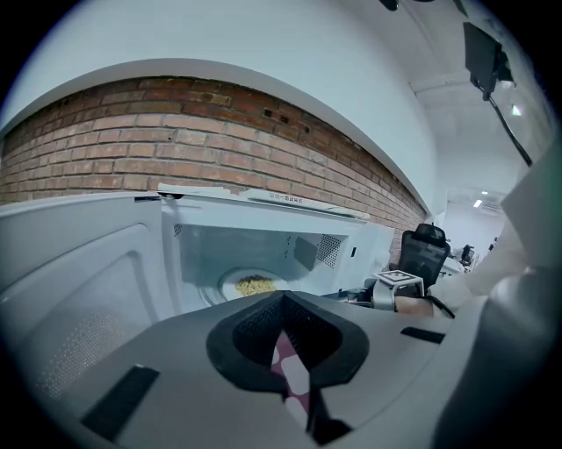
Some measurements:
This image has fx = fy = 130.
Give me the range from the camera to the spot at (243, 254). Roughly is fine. The spot at (243, 254) sits about 42 cm away.
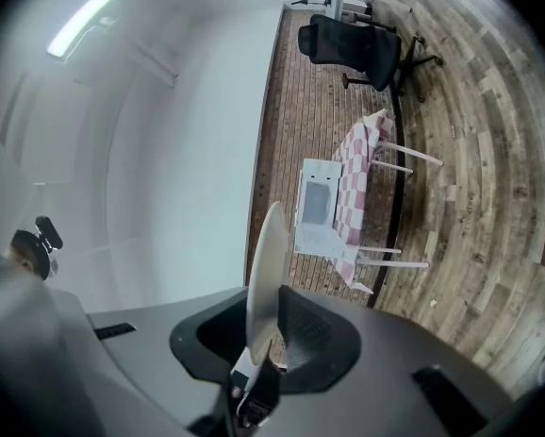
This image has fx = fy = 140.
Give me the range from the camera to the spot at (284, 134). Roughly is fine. The spot at (284, 134) sits about 123 cm away.
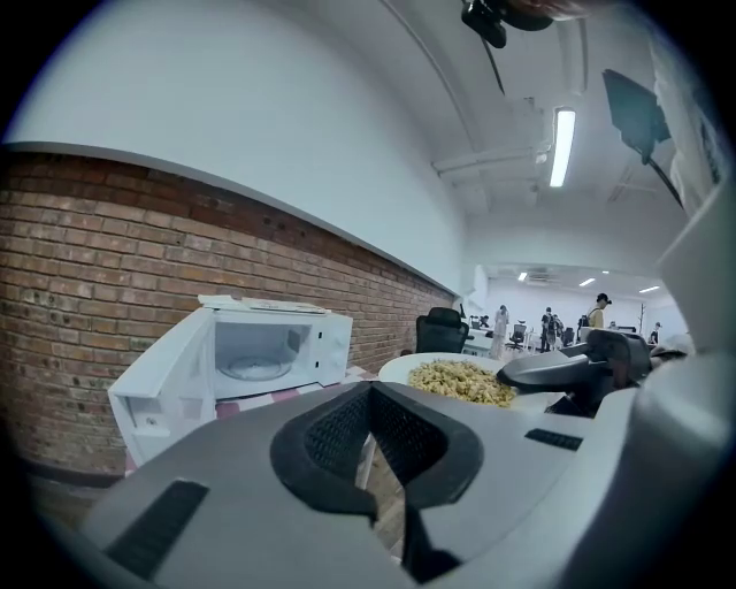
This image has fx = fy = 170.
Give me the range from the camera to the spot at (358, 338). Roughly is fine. The spot at (358, 338) sits about 123 cm away.
